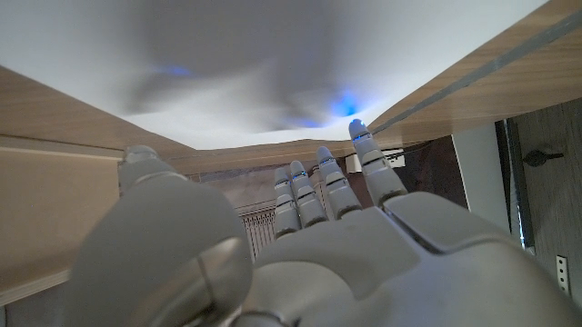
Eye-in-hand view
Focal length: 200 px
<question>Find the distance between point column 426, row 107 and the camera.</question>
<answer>20.9 cm</answer>
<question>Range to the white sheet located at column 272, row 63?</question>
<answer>10.1 cm</answer>
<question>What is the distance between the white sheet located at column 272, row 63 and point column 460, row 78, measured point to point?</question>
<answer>14.1 cm</answer>
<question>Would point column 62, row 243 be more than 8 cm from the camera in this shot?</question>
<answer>yep</answer>
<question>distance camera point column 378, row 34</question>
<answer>9.0 cm</answer>
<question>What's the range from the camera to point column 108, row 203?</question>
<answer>22.1 cm</answer>
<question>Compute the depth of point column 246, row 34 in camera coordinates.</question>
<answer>8.2 cm</answer>
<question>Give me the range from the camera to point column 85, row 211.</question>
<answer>20.0 cm</answer>
